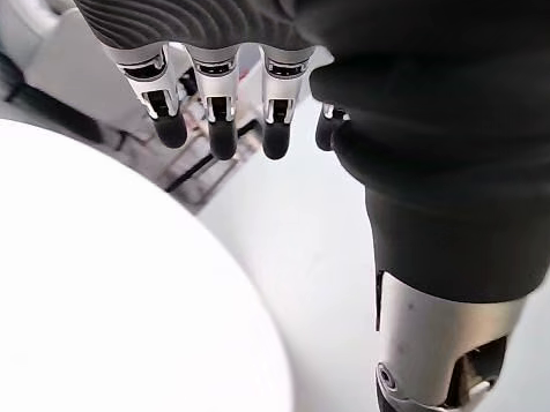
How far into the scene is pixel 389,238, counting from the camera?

about 7.9 cm

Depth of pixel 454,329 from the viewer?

about 7.8 cm

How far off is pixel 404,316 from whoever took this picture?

about 8.4 cm

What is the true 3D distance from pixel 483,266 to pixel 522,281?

about 0.9 cm

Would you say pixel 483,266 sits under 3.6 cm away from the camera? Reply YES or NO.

NO

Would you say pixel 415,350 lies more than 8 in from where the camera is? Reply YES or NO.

NO

